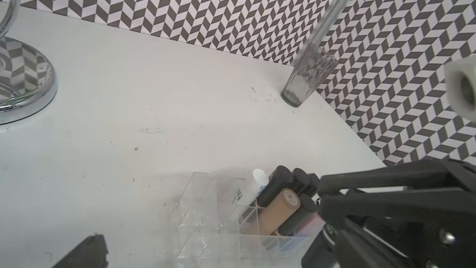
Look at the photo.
Q: Determine the left-right offset of the organizer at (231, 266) from the fingertips.
A: right 2.2 centimetres
Q: How far away along the pointing direction is the organizer from the gripper fingertips?
A: 9.9 centimetres
Q: To aim the TCP right at the organizer, is that up or down in the image?
A: down
